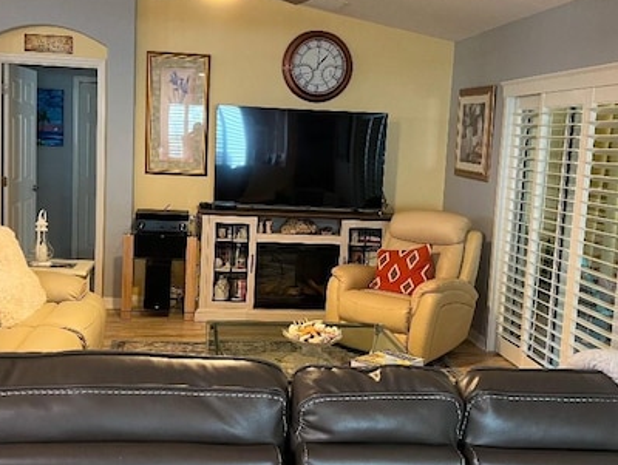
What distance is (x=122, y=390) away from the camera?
4.17ft

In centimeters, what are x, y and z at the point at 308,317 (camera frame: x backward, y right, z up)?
(-576, -1, -69)

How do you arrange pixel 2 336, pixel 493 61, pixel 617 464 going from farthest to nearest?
1. pixel 493 61
2. pixel 2 336
3. pixel 617 464

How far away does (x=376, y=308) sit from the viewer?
4663 millimetres

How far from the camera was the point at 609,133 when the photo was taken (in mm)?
3951

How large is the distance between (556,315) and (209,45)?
135 inches

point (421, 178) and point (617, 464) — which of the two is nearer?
point (617, 464)

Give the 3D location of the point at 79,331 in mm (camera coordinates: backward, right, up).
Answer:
(-3551, -1163, -501)

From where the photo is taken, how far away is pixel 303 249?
19.1ft

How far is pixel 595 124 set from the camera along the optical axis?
3.93m

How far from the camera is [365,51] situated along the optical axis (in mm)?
6086

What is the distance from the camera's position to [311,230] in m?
5.81

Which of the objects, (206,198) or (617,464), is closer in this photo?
(617,464)

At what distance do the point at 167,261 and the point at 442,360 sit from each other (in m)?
2.24

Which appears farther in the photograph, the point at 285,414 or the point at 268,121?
the point at 268,121

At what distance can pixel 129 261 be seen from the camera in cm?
552

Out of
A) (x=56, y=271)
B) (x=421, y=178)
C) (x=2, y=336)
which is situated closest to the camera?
(x=2, y=336)

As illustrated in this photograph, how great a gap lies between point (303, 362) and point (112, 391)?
93.5 inches

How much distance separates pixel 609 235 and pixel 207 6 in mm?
3649

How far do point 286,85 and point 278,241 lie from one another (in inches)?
53.0

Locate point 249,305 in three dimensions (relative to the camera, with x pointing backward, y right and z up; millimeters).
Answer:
(-5747, -485, -588)

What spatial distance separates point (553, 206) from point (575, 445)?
3.40 meters

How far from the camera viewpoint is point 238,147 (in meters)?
5.74
